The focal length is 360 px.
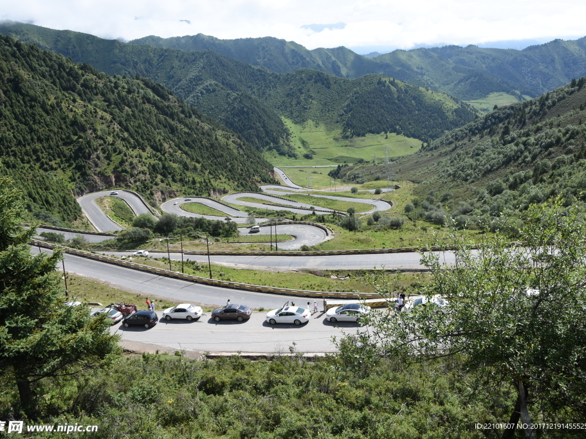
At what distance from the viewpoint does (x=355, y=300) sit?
29.9 meters

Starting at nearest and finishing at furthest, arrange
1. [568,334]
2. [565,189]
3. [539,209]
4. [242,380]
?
[568,334], [539,209], [242,380], [565,189]

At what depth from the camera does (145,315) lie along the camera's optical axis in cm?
2707

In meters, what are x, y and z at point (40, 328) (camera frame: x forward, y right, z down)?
(12.77, -9.07, 3.94)

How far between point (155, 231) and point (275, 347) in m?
60.7

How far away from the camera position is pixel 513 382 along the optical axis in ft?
35.4

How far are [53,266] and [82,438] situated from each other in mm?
6141

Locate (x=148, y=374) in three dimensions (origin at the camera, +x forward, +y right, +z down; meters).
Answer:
(16.85, -6.83, 7.35)

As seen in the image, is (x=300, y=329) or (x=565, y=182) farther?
(x=565, y=182)

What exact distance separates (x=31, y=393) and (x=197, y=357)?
894 cm

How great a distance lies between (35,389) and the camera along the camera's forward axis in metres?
14.4

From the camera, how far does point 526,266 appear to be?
11442 millimetres

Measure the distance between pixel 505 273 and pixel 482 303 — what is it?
1.49 meters

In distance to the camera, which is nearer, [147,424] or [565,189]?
[147,424]

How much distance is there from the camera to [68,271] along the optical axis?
136ft

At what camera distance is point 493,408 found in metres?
13.1

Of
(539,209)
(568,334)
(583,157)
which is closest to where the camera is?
(568,334)

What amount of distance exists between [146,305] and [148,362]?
13.3 meters

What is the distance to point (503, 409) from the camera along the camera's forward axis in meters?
13.0

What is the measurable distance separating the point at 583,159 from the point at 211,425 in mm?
80269

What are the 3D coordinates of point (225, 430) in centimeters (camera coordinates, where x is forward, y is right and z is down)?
(1278, -243, 758)

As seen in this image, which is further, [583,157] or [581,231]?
[583,157]

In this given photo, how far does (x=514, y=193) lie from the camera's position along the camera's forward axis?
229ft
